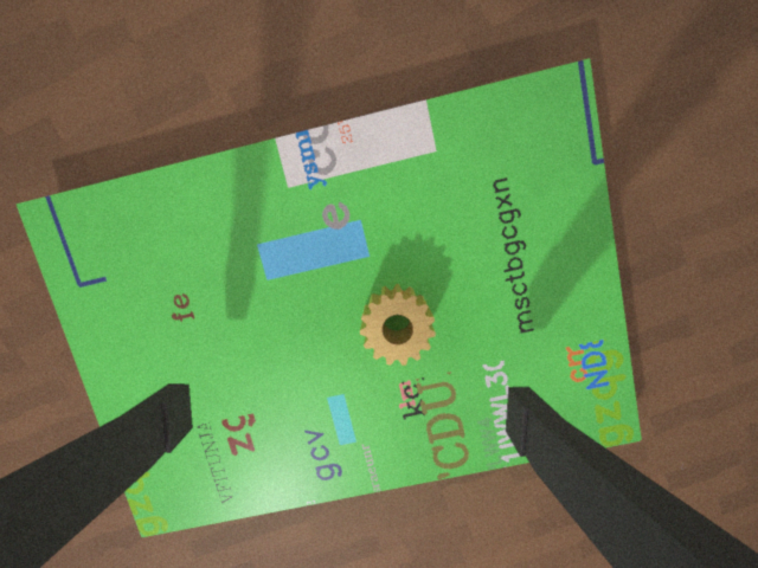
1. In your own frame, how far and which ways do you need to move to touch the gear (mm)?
16 millimetres right / 18 millimetres up / 17 millimetres forward
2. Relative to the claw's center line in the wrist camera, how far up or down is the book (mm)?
38 millimetres up
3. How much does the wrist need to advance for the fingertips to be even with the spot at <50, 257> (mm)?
approximately 30 millimetres
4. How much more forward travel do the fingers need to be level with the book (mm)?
approximately 28 millimetres
